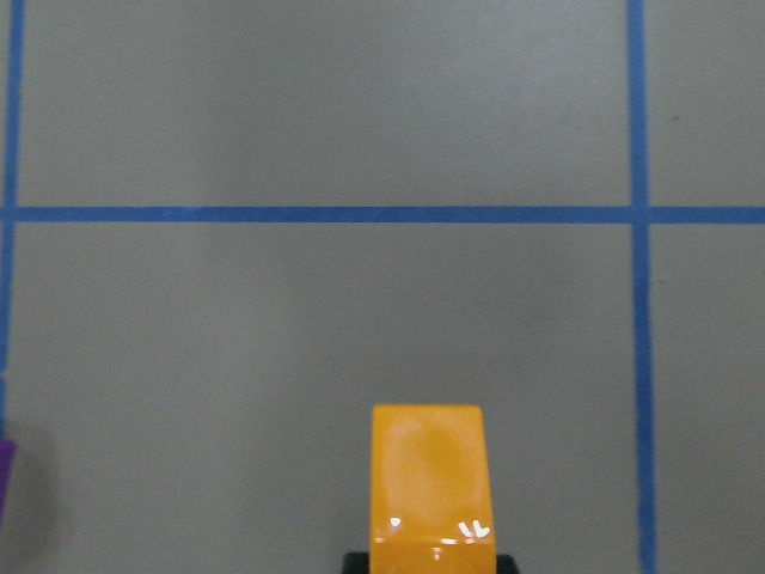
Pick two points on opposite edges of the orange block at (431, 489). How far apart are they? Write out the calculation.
True size ≈ 3.2 cm
Edge pixels: (372, 489), (489, 489)
Size in pixels = 489 - 372 = 117 px
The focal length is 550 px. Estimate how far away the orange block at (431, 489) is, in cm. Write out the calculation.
Depth = focal length × true size / size in pixels = 550 × 3.2 / 117 = 15.0 cm
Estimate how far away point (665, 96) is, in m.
0.319
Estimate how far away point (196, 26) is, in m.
0.353
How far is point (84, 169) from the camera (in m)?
0.355
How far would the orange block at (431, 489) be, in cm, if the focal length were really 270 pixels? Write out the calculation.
Depth = focal length × true size / size in pixels = 270 × 3.2 / 117 = 7.4 cm
